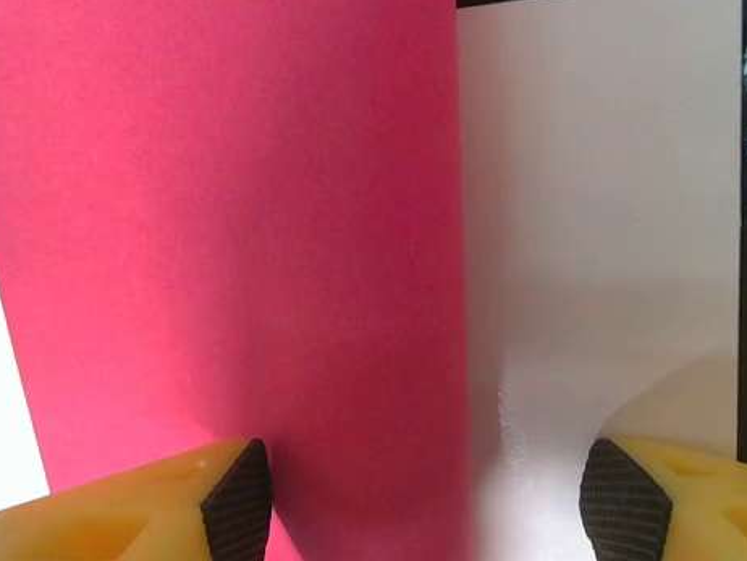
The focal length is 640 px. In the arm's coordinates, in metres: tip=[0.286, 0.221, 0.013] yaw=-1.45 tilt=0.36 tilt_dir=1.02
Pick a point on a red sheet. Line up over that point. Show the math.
Red sheet: pixel (196, 36)
Where the gripper would land: (434, 468)
Gap right in the picture ≈ -0.031 m
Gap up in the picture ≈ 0.062 m
Picture right, in the arm's axes = (cos(yaw), sin(yaw)) = (cos(-1.45), sin(-1.45)) = (0.121, -0.993)
Picture up, in the arm's axes = (-sin(yaw), cos(yaw)) = (0.993, 0.121)
Move = gap right · picture right + gap up · picture up = -0.031 · (0.121, -0.993) + 0.062 · (0.993, 0.121) = (0.058, 0.038) m
Target = tip + move = (0.286, 0.221) + (0.058, 0.038) = (0.344, 0.259) m
Distance to move = √(0.058² + 0.038²) = 0.069 m
Lined up already (within 0.02 m)? 0.069 ≥ 0.02, so no
